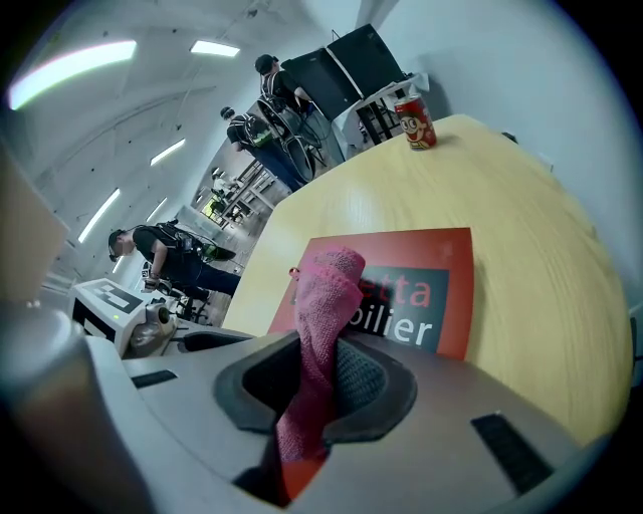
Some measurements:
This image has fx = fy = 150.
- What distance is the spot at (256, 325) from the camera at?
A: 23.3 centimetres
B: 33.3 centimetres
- A: 23.3 centimetres
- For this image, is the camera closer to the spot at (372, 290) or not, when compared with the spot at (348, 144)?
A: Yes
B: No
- A: Yes
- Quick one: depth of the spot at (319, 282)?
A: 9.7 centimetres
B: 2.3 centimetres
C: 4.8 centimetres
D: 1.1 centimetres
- A: 9.7 centimetres
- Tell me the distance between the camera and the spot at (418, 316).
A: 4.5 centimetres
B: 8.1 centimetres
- B: 8.1 centimetres
